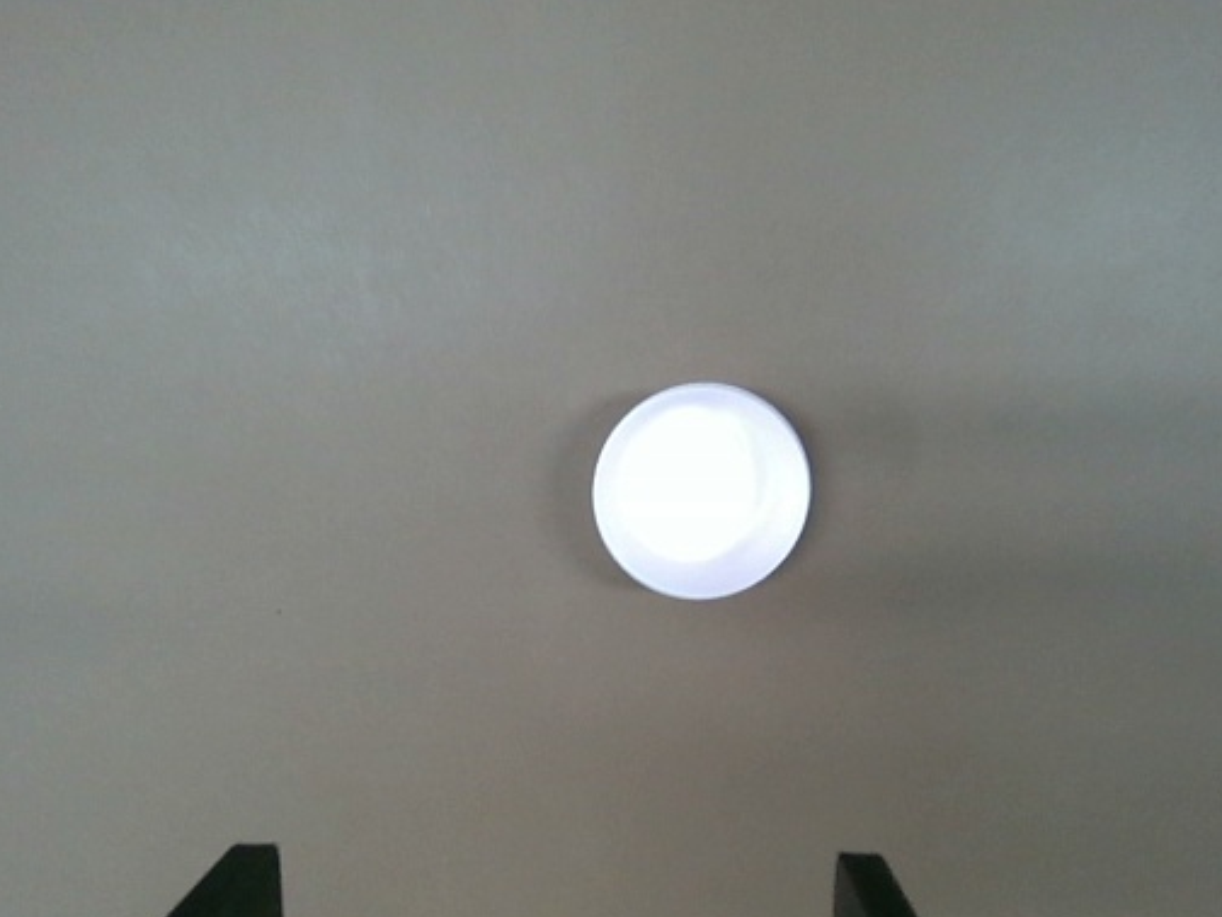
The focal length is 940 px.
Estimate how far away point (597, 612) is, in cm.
58.1
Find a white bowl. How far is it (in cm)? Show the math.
Position in the image: (704, 491)
Opposite edges: (592, 492), (813, 492)
Apparent size = 813 - 592 = 221 px
True size ≈ 12.8 cm
Distance from the camera = focal length × true size / apparent size = 940 × 12.8 / 221 = 54.4 cm
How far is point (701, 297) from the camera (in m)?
0.540
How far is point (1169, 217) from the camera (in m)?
0.527
